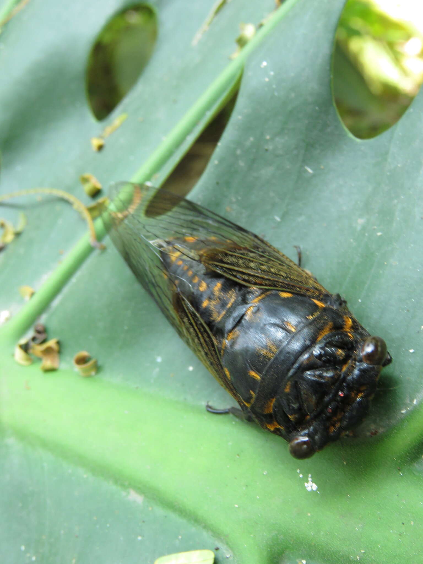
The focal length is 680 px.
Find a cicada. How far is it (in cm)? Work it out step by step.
Position in the image: (250, 318)
Opposite edges: (114, 187), (360, 422)
Size in the image = sqrt((360 - 114)^2 + (422 - 187)^2) = 340 px
Physical size ≈ 4.6 cm
Depth = focal length * physical size / size in the image = 680 * 4.6 / 340 = 9.2 cm
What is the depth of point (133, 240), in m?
0.11
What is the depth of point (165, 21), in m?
0.13
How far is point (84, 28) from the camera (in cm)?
12.7
